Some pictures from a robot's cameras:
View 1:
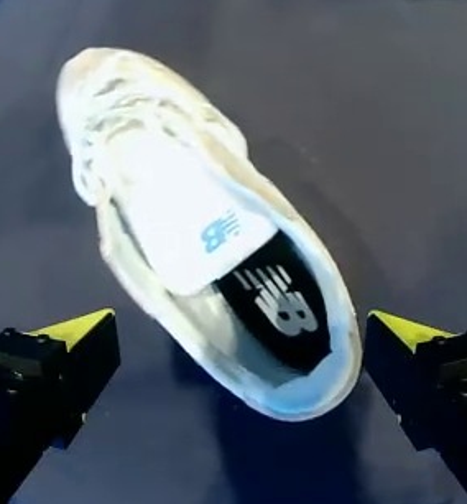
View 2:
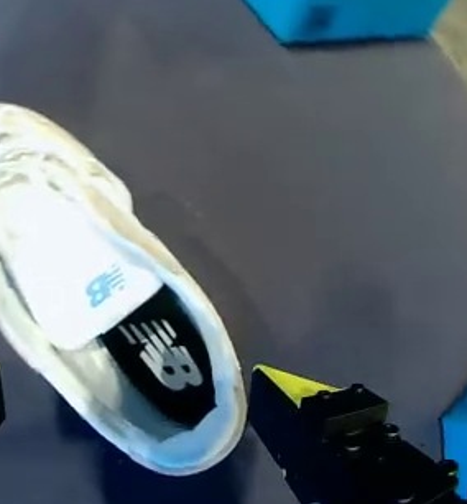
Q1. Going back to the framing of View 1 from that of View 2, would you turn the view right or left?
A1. left

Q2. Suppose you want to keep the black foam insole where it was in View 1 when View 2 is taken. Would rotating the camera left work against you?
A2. no

